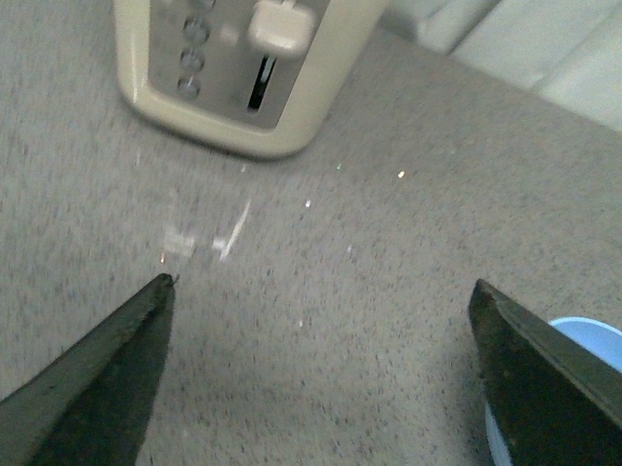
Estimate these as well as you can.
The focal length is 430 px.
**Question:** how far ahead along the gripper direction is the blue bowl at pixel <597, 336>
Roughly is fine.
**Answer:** 0.12 metres

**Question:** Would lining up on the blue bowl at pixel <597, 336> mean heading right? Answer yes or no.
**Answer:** yes

